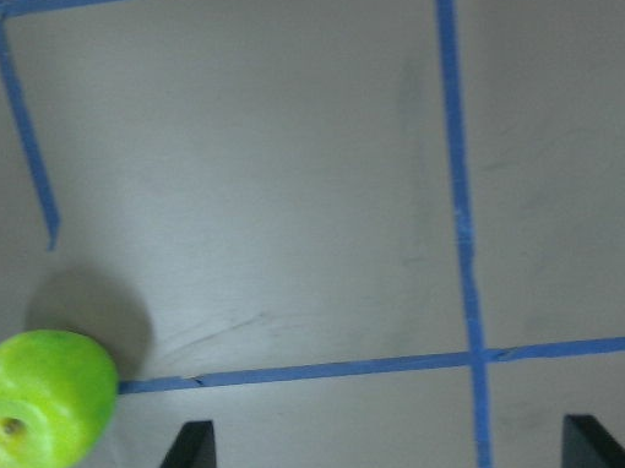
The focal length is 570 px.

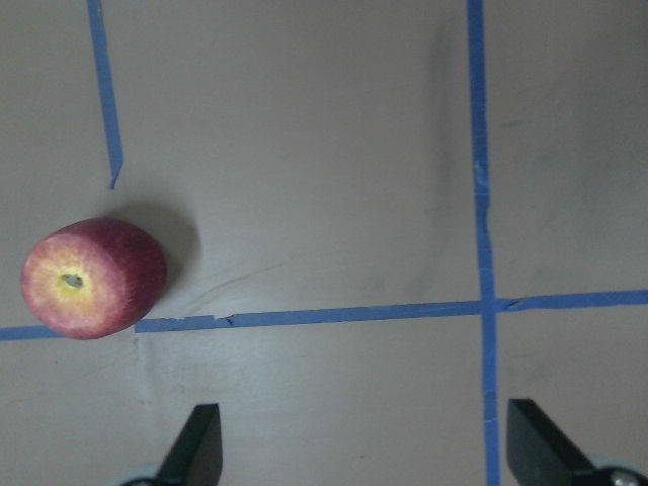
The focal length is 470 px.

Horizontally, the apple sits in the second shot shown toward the left.
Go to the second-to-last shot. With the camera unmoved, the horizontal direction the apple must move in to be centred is right.
